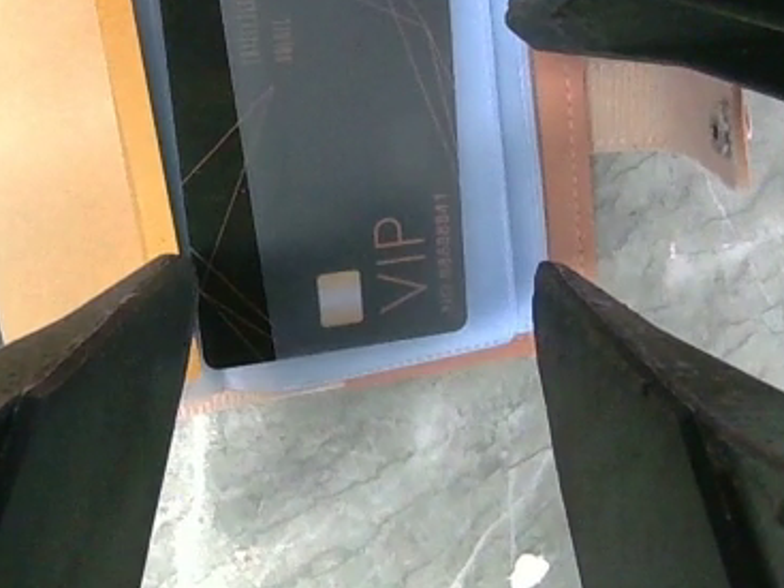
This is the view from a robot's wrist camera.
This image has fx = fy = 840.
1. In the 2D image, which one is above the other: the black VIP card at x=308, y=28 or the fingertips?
the black VIP card at x=308, y=28
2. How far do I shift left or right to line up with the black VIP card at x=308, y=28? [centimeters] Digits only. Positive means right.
-1.3
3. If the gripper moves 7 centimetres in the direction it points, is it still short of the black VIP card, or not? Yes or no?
no
